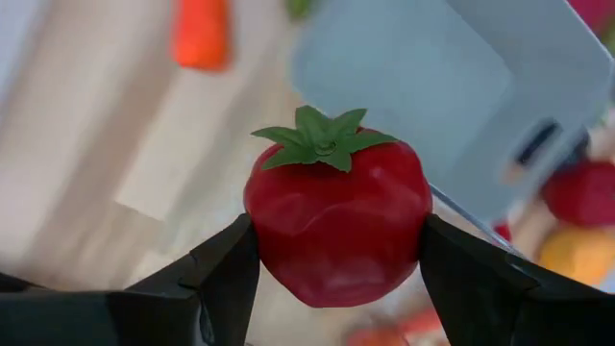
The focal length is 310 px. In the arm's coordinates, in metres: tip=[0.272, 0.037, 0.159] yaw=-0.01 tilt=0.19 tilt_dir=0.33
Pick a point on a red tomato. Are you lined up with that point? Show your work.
Red tomato: at (335, 226)
Spot straight below the gripper: (339, 230)
Error right in the image: about -0.006 m
Error up in the image: about 0.011 m
Image right, in the arm's axes = (cos(yaw), sin(yaw)) = (cos(-0.01), sin(-0.01)) = (1.000, -0.010)
Image up, in the arm's axes = (-sin(yaw), cos(yaw)) = (0.010, 1.000)
Move = error right * image right + error up * image up = -0.006 * (1.000, -0.010) + 0.011 * (0.010, 1.000) = (-0.006, 0.011) m
Goal = tip + move = (0.272, 0.037) + (-0.006, 0.011) = (0.266, 0.048) m
Length of the move = sqrt((-0.006)^2 + 0.011^2) = 0.013 m
Lined up (within 0.02 m)? 0.013 < 0.02, so yes
